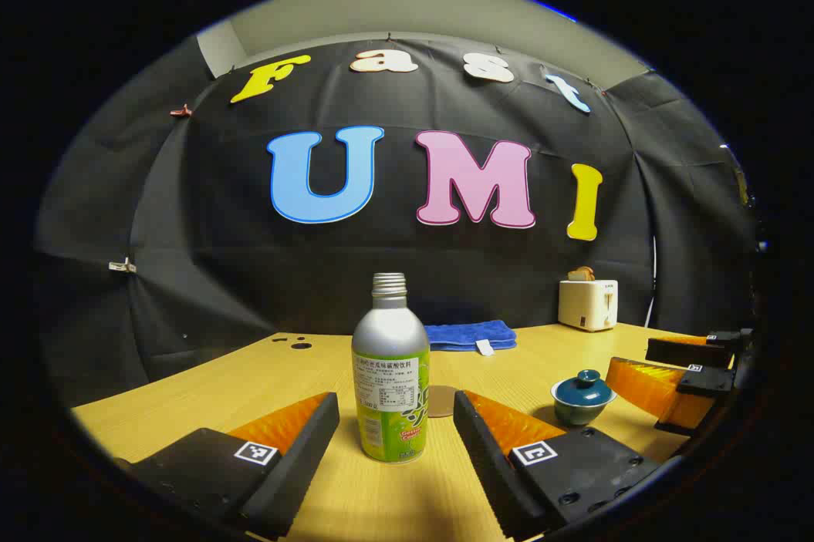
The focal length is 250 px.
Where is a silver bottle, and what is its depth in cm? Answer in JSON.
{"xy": [391, 370], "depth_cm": 16.4}
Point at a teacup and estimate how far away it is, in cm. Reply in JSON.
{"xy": [582, 395], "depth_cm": 16.8}
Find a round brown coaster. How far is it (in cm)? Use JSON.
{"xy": [442, 401], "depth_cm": 29.9}
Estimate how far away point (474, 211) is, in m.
0.603
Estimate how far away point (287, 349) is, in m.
0.549
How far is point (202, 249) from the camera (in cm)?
56.9
